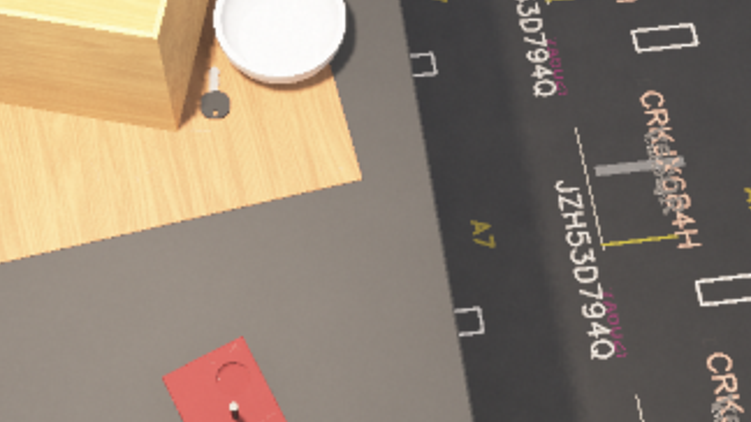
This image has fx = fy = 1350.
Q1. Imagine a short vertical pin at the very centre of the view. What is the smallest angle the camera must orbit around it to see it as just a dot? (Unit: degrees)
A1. 21 deg

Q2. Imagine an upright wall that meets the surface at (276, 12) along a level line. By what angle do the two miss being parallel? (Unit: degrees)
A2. 89 deg

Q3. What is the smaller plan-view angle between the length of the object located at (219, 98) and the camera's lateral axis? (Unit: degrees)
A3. 86 deg

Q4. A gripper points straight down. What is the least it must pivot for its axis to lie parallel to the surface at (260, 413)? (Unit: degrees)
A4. 90 deg

